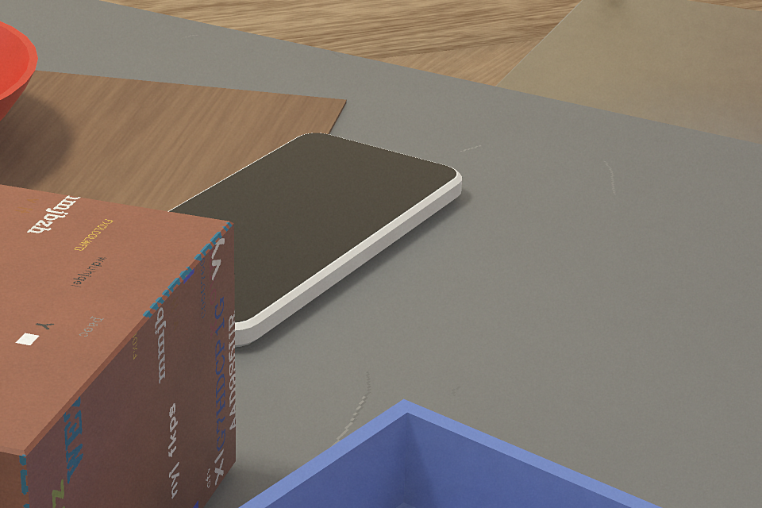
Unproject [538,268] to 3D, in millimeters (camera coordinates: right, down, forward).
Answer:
(52, 5, 586)

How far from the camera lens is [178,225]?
44.0cm

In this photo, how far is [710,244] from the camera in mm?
606

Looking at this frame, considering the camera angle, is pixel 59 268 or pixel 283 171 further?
pixel 283 171

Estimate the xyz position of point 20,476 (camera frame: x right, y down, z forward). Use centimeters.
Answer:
(-7.0, 4.3, 35.0)

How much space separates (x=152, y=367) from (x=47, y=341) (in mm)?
29

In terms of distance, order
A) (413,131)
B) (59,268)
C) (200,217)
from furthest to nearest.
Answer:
(413,131) > (200,217) > (59,268)

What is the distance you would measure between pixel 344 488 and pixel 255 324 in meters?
0.11

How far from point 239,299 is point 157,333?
0.444 feet

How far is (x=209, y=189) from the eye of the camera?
2.004ft

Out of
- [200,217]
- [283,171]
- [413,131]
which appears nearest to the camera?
[200,217]

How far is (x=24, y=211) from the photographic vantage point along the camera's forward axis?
444mm

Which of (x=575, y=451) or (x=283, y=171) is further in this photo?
(x=283, y=171)

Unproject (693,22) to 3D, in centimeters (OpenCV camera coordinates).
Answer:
(36.2, -26.8, 207.7)

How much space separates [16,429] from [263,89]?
38.2 cm

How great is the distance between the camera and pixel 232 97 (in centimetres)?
71.0

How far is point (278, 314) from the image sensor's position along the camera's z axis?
21.23 inches

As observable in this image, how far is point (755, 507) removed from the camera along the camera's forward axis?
1.529ft

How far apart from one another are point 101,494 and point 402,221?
228mm

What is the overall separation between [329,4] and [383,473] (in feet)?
9.10

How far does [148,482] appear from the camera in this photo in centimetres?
41.4

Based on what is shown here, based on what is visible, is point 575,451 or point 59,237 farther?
point 575,451

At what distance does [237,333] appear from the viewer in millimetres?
527
